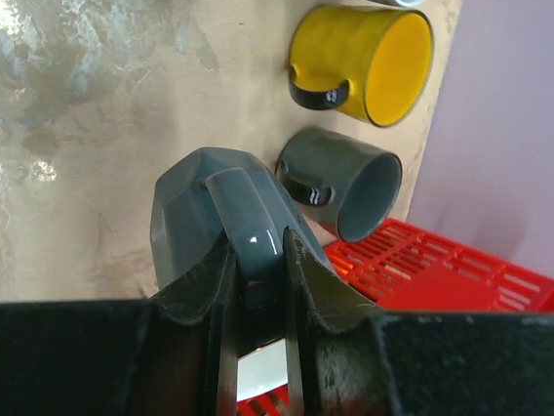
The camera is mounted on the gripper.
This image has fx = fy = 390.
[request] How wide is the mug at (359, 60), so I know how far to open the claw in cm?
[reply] ~8.1 centimetres
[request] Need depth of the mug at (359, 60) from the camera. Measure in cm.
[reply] ~26.9 centimetres
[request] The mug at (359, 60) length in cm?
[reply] ~11.6 centimetres
